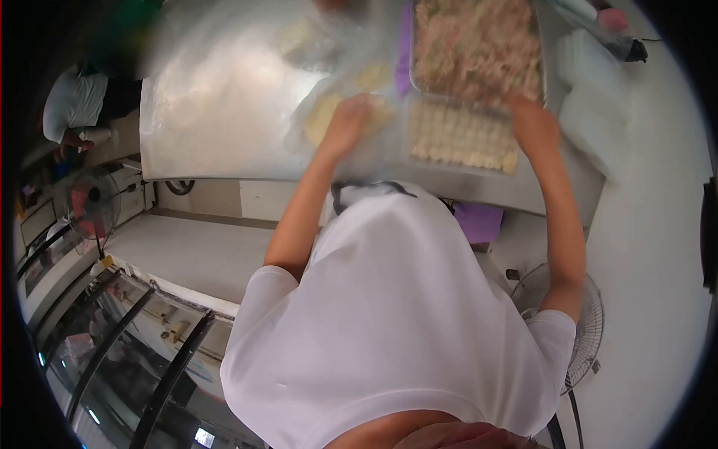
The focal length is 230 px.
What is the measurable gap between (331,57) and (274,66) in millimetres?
147

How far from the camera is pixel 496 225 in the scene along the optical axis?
107.3 cm

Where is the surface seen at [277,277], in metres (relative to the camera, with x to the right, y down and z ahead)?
(-0.135, 0.064, 0.322)

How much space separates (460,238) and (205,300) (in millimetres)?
1161

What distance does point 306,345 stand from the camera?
187 millimetres

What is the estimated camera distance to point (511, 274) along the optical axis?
3.170ft

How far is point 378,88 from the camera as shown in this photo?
1.450 ft

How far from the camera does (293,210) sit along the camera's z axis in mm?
357

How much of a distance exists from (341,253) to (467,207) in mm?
950

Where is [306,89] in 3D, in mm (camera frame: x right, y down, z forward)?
(-144, -339, 446)

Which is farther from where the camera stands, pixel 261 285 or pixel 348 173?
pixel 348 173

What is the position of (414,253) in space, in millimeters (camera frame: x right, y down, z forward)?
(55, 22, 271)

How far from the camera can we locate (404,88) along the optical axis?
43.1 cm

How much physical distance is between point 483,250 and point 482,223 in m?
0.52

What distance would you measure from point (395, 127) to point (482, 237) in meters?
0.93

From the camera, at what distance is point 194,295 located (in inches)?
36.27

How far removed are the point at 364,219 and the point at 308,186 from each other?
0.339 feet

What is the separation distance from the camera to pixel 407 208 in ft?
1.18

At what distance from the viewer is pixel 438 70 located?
34.7 centimetres
